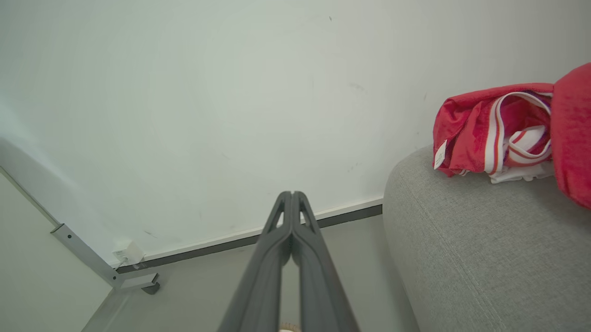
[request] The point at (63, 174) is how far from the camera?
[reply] 73.0 cm
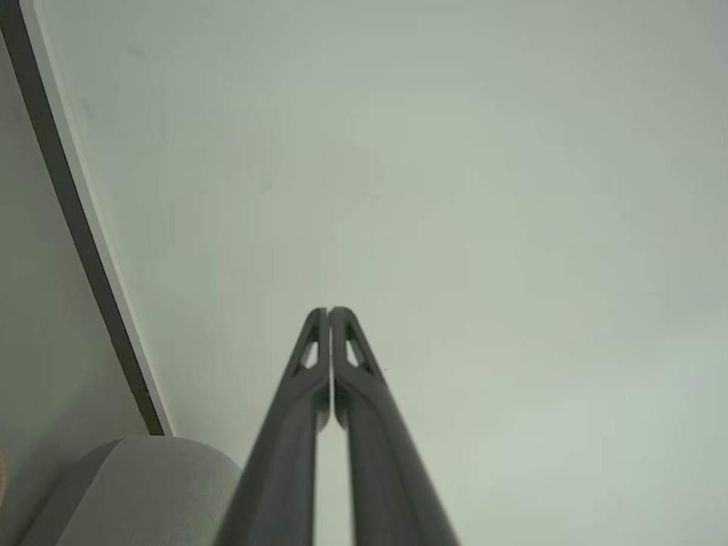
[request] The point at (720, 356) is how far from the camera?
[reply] 77.5 cm
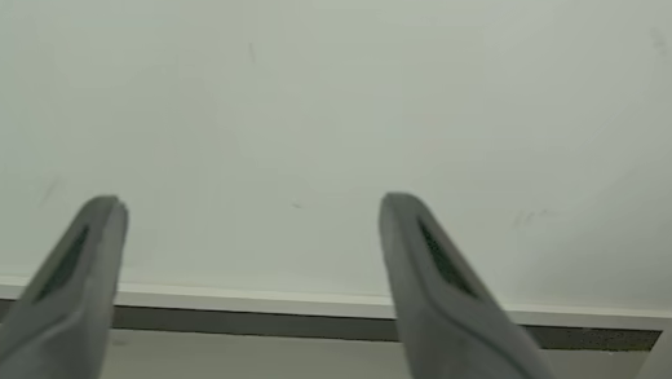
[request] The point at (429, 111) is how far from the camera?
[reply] 67.0 cm
